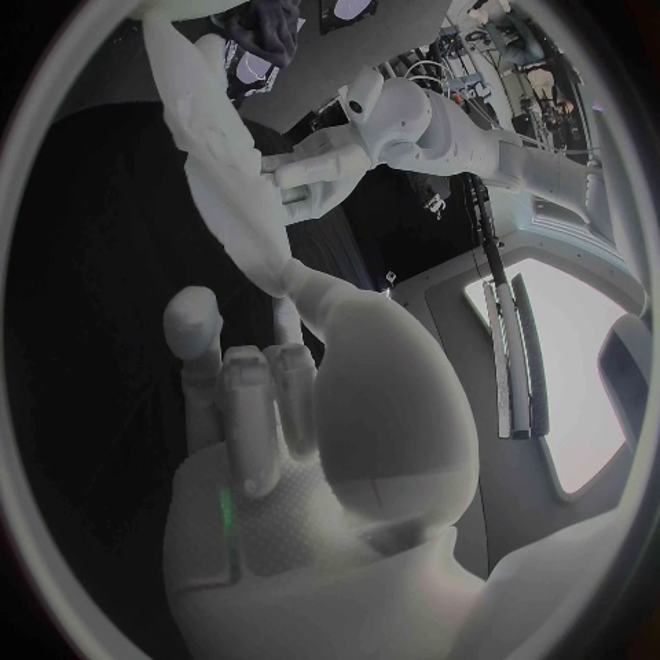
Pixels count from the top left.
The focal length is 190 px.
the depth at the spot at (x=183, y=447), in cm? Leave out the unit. 29.3
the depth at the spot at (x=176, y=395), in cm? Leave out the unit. 32.0
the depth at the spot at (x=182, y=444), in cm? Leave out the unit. 29.3
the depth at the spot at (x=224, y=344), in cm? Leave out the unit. 47.3
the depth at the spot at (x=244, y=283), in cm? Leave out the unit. 58.9
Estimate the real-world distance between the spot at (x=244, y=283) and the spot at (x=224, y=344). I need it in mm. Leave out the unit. 197
